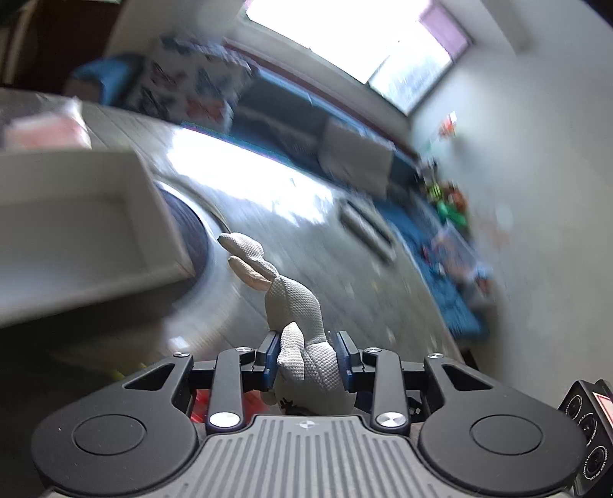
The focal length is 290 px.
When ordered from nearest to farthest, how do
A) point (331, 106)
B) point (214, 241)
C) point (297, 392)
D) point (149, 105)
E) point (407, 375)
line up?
point (407, 375), point (297, 392), point (214, 241), point (149, 105), point (331, 106)

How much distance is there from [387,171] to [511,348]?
1.571 metres

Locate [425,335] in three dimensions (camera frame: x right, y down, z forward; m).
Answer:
(0.222, 0.126, 0.501)

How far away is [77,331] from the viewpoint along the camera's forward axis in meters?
0.159

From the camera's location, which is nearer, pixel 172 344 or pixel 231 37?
pixel 172 344

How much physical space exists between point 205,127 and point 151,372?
153.3 cm

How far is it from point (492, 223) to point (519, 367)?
1067 mm

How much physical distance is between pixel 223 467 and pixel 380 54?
3.092 m

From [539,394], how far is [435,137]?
2.344m

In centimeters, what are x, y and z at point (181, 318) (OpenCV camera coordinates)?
(-12.6, 4.8, 26.2)

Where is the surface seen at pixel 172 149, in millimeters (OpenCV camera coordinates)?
(-244, -216, 445)

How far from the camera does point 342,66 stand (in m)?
2.220

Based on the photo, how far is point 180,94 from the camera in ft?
3.939

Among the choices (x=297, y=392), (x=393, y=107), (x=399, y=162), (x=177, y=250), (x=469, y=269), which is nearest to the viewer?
(x=297, y=392)

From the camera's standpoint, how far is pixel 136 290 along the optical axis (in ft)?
0.579

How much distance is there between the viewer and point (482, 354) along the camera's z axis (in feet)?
5.568

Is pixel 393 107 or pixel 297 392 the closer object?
pixel 297 392

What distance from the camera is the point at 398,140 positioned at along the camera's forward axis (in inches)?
97.69

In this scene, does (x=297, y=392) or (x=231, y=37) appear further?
(x=231, y=37)

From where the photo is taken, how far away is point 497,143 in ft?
5.910

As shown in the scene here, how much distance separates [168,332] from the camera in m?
0.243

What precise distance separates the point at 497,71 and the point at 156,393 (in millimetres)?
3132

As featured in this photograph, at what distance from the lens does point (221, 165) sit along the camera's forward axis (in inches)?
19.66
